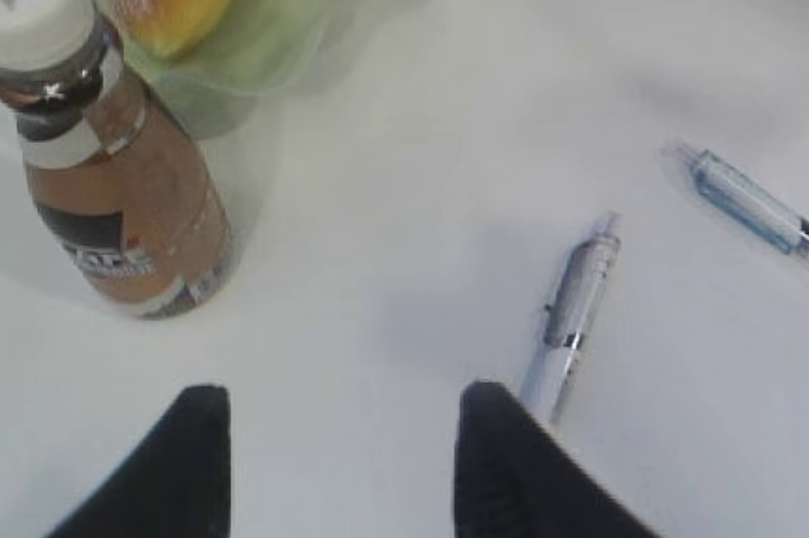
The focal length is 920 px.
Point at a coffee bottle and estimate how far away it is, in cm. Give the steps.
Location: (124, 195)
Edges: (25, 172), (149, 87)
Span in the image = sqrt((149 - 25)^2 + (172 - 87)^2) = 150 px
Real span ≈ 4.6 cm
Distance = focal length * real span / span in the image = 920 * 4.6 / 150 = 28.2 cm
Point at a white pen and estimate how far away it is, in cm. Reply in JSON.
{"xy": [721, 182], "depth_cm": 36.1}
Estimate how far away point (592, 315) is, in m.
0.34
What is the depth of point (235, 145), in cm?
39.8
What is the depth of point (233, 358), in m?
0.35
